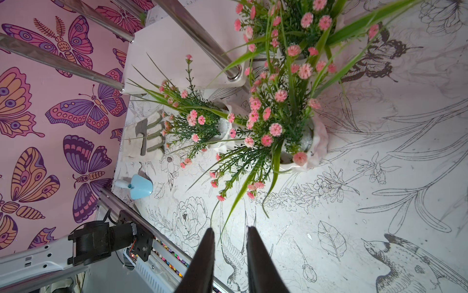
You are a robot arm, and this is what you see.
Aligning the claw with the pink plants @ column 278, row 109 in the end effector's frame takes 4 centimeters to the right and 5 centimeters up.
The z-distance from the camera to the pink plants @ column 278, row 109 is 15 centimeters.
